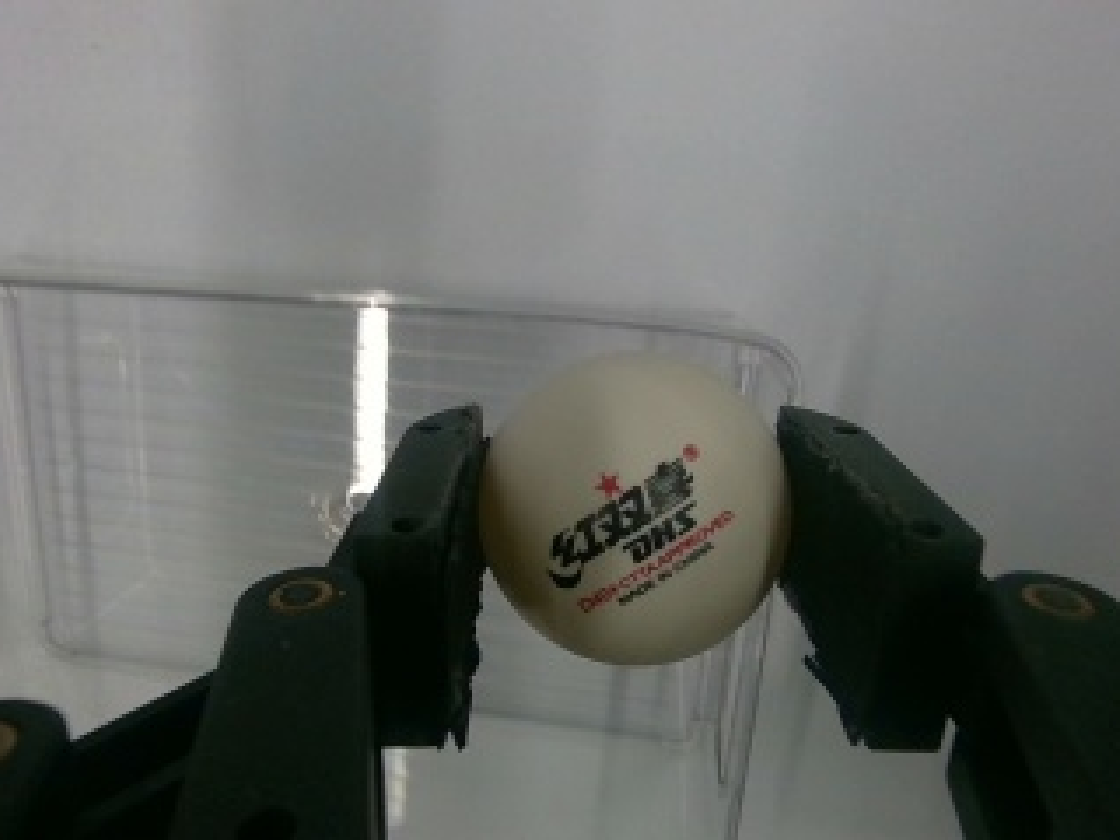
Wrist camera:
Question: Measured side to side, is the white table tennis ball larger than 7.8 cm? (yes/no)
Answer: no

